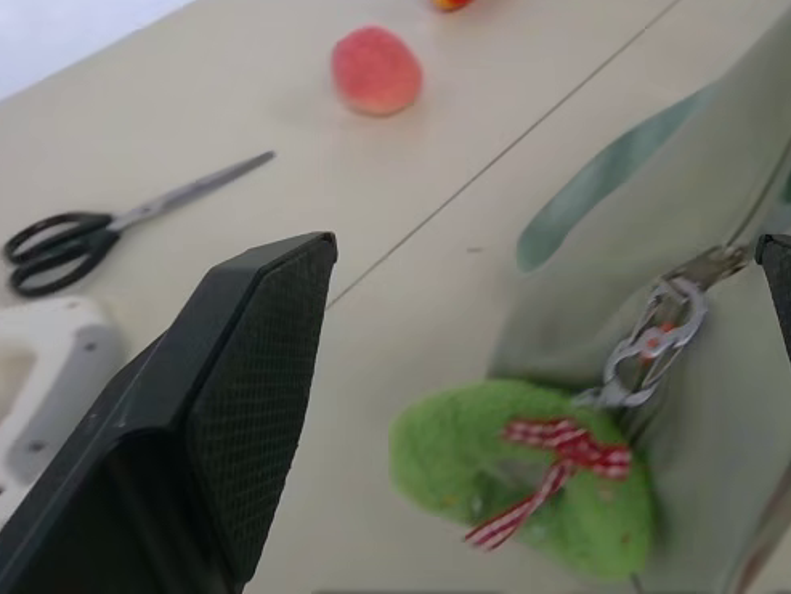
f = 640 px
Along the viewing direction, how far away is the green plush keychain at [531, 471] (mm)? About 157 millimetres
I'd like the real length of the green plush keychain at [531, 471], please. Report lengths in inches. About 2.8 inches
